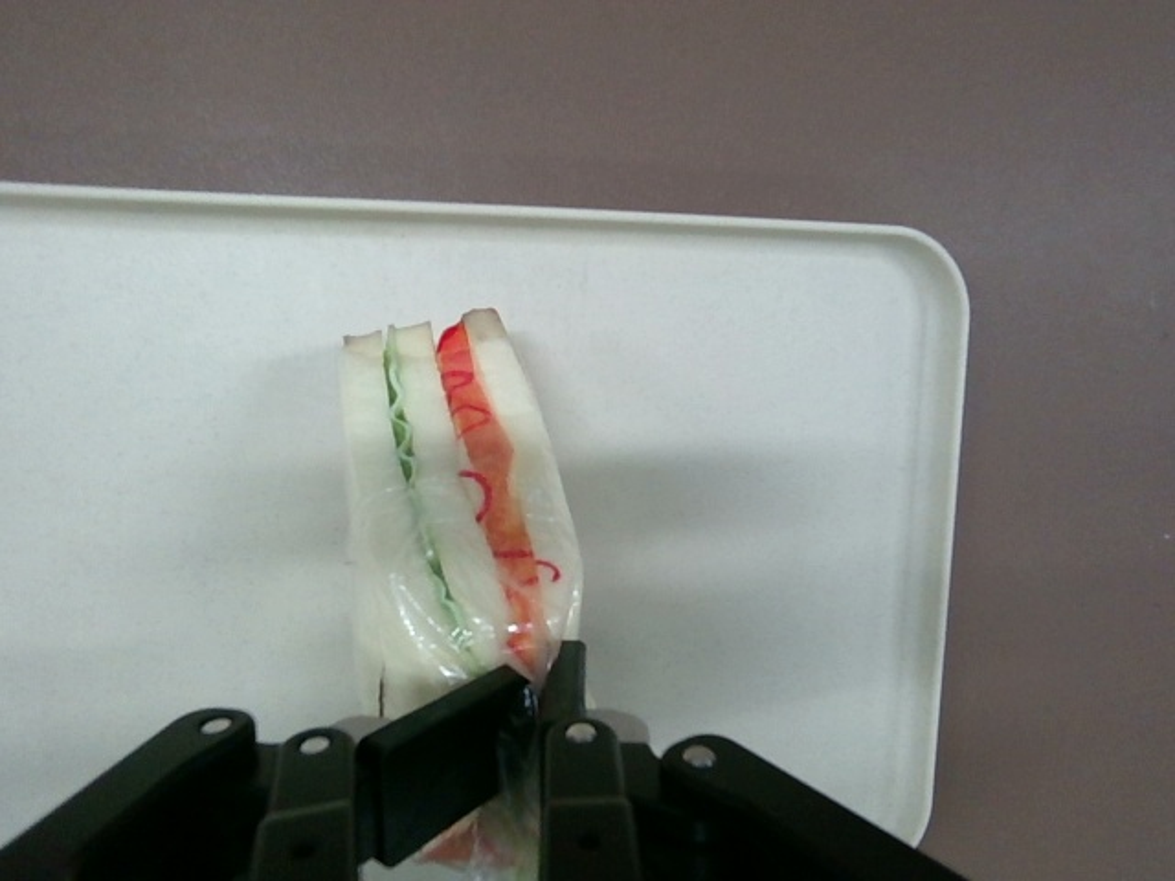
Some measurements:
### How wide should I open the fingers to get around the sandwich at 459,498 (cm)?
4.9

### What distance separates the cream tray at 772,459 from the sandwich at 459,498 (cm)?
14.5

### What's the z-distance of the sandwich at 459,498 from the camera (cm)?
16.0

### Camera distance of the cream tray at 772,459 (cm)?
26.7

